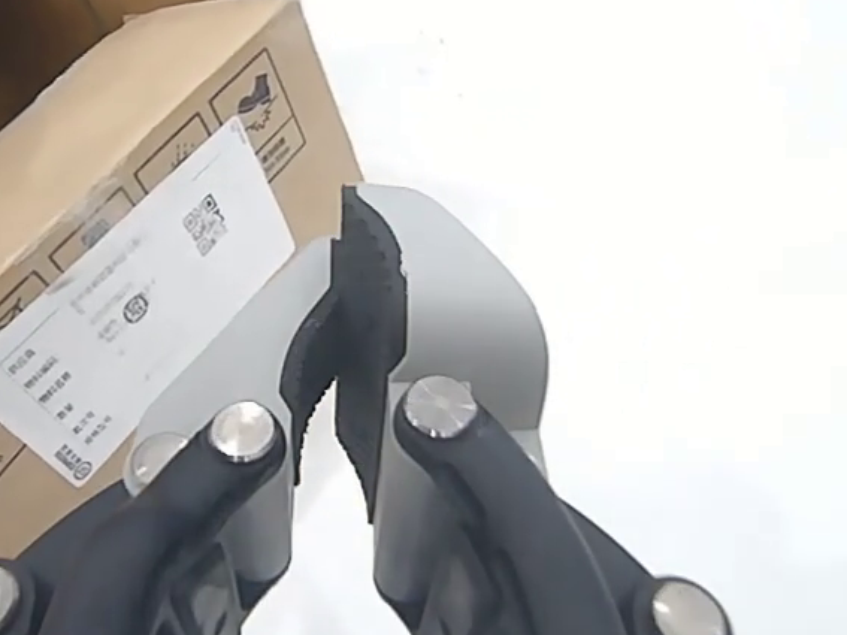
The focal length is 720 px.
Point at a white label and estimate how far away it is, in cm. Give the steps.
Position in the image: (73, 371)
Edge pixels: (14, 434), (272, 192)
Span in the image = sqrt((272 - 14)**2 + (434 - 192)**2) = 354 px
True span ~ 12.8 cm
Distance = focal length * true span / span in the image = 720 * 12.8 / 354 = 26.0 cm
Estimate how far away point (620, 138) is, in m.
0.391
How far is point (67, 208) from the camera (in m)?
0.222
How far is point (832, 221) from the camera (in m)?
0.321
